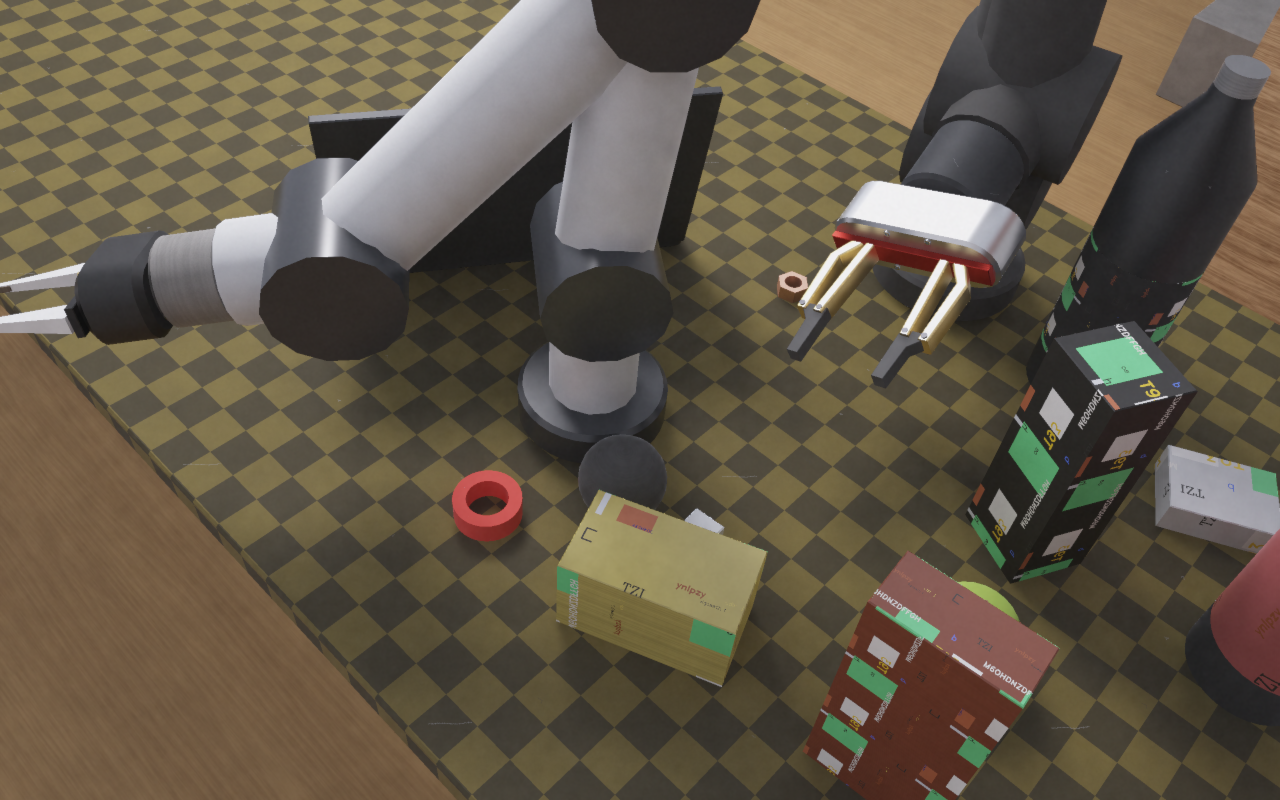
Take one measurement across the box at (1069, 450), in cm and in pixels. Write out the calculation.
Actual size ≈ 9.3 cm
Edge pixels: (1016, 414), (1129, 491)
Size in the image = √((1129 − 1016)² + (491 − 414)²) = 137 px
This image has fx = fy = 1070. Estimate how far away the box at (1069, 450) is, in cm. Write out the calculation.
Depth = focal length × actual size ÷ size in the image = 1070 × 9.3 ÷ 137 = 72.6 cm
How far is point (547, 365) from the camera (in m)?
0.87
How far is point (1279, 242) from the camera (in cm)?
189.5
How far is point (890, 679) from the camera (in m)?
0.59
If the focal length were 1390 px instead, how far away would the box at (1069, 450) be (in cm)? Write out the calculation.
Depth = focal length × actual size ÷ size in the image = 1390 × 9.3 ÷ 137 = 94.4 cm
